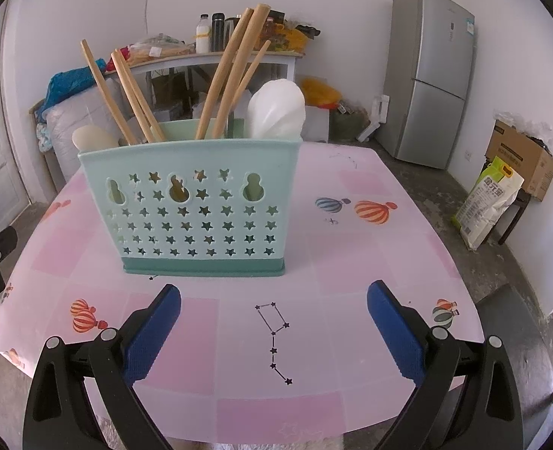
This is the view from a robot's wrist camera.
pixel [425, 132]/pixel [366, 308] closer to camera: pixel [366, 308]
pixel [239, 234] camera range (centimeters): 20.6
pixel [243, 214] depth from viewpoint (centimeters): 19.4
pixel [383, 360] distance from pixel [239, 234] (centimeters): 17.7
estimated depth of pixel [151, 256] (centimeters): 21.0
